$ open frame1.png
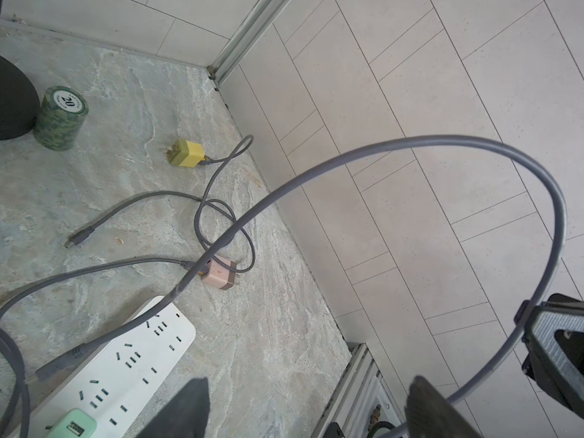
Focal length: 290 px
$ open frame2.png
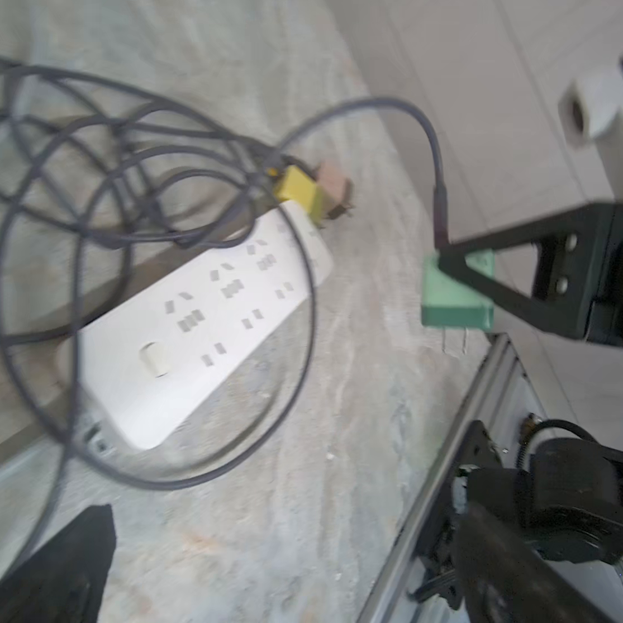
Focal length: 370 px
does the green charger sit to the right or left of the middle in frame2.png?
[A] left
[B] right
B

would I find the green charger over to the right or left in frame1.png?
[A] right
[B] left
B

